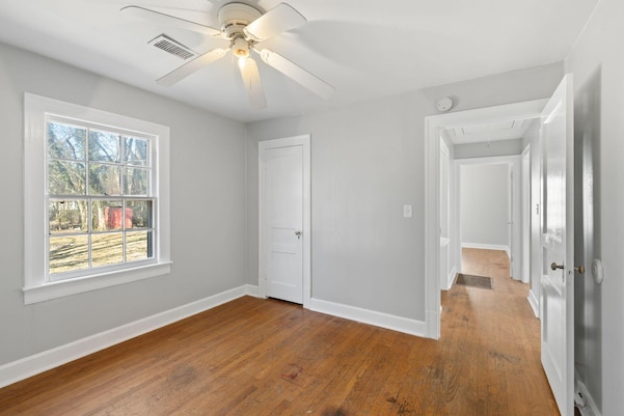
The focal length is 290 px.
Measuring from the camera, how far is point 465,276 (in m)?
5.29

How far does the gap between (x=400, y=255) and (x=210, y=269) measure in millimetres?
2323

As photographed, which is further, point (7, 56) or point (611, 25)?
point (7, 56)

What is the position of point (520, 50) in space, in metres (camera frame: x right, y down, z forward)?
(1.56, -1.18, 2.19)

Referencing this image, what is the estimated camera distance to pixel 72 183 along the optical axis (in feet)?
8.15

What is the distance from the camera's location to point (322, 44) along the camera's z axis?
209cm

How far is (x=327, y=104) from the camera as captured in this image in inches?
132

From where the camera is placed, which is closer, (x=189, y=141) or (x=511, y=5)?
(x=511, y=5)

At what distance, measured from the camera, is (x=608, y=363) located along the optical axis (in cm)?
156

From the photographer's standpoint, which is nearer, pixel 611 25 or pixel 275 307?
pixel 611 25

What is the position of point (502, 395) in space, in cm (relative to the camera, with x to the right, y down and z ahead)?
(131, 130, 202)

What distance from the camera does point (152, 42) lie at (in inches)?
80.1

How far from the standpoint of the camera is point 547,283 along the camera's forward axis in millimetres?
2174

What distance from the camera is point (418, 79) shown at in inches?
106

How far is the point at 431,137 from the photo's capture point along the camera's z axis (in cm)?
289

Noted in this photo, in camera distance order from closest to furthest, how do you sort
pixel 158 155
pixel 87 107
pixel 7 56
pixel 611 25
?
pixel 611 25 → pixel 7 56 → pixel 87 107 → pixel 158 155

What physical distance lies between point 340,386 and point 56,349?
7.54 ft

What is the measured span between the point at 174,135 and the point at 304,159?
5.01 feet

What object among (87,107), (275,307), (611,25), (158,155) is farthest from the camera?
(275,307)

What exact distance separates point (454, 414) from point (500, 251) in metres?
7.34

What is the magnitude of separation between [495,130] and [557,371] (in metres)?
3.50

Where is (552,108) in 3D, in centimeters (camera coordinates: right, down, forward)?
(166, -69, 202)

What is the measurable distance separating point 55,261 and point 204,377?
158 cm
